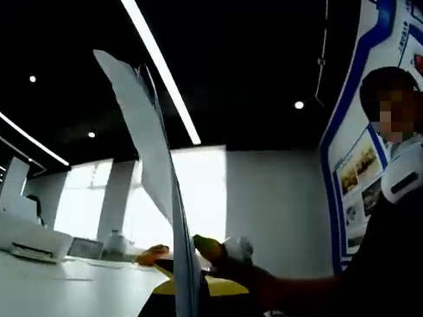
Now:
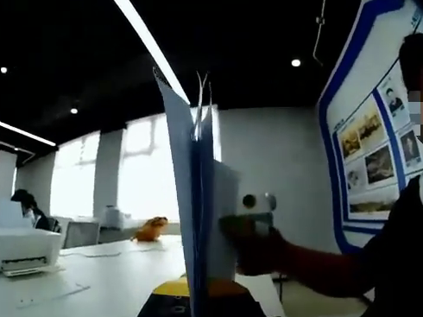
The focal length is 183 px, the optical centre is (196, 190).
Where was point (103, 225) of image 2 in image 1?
[106, 249]
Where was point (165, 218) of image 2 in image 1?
[167, 247]
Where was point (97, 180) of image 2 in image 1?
[105, 205]
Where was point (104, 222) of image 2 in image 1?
[108, 246]
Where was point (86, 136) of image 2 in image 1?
[99, 162]
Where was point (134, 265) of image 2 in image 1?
[134, 278]
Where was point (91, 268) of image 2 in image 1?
[94, 272]
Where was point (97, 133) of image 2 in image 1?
[110, 161]
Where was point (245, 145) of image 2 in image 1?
[250, 186]
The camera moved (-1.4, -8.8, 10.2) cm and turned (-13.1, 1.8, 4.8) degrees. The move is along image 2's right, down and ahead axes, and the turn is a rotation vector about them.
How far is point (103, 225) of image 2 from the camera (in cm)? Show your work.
Same point in image 1: (106, 249)
Lens distortion: too large to triangulate
Depth ~ 227.8 cm
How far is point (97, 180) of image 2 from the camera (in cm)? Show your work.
Same point in image 1: (105, 205)
Lens distortion: too large to triangulate
Depth ~ 296.6 cm
